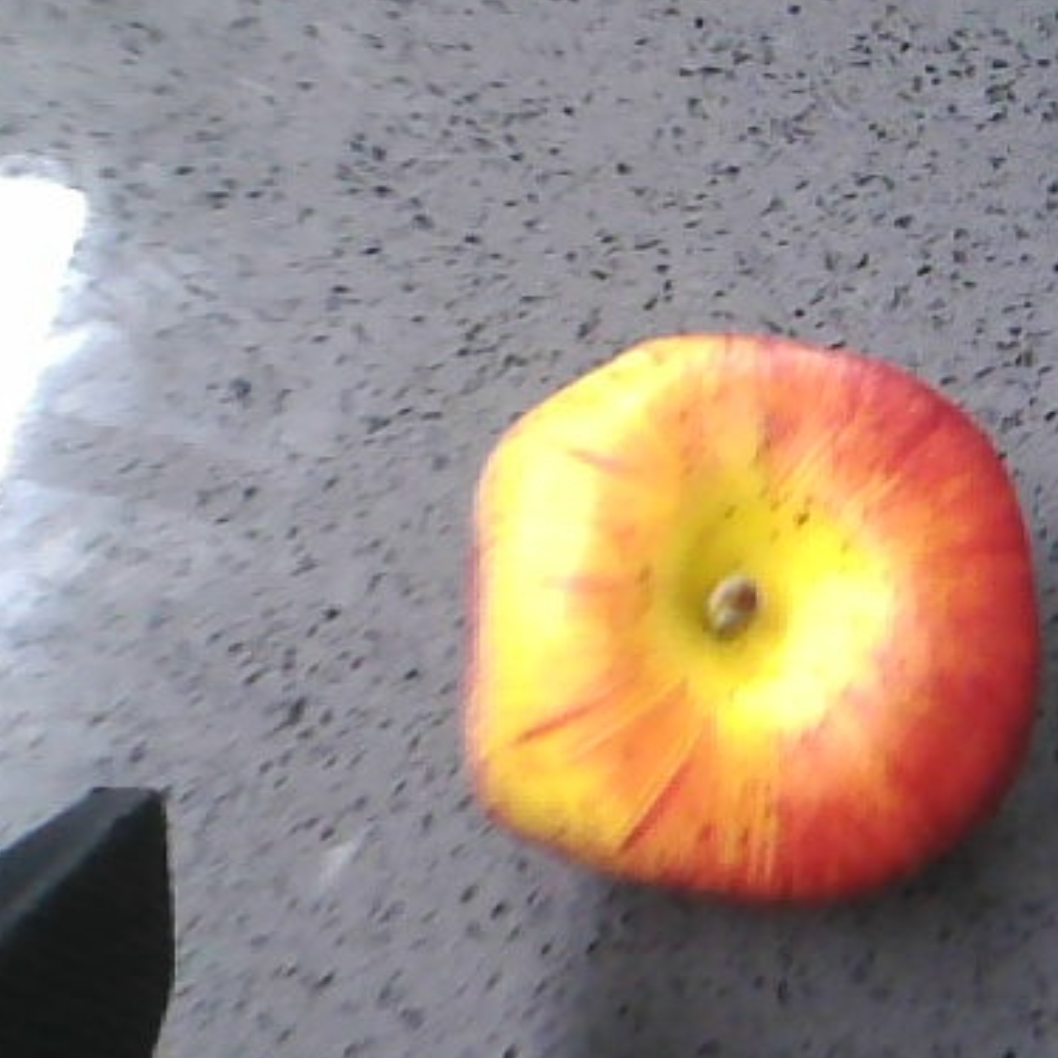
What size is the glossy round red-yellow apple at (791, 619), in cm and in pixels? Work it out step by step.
Physical span ≈ 6.2 cm
Endpoints: (474, 605), (1037, 630)
Span in pixels = √((1037 − 474)² + (630 − 605)²) = 564 px
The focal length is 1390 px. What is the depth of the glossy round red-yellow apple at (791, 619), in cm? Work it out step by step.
Distance from the camera = focal length × physical span ÷ span in pixels = 1390 × 6.2 ÷ 564 = 15.3 cm
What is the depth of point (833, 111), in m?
0.23
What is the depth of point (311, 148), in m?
0.23
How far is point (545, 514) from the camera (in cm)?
14.9
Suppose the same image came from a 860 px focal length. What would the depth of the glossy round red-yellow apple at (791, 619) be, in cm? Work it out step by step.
Distance from the camera = focal length × physical span ÷ span in pixels = 860 × 6.2 ÷ 564 = 9.5 cm
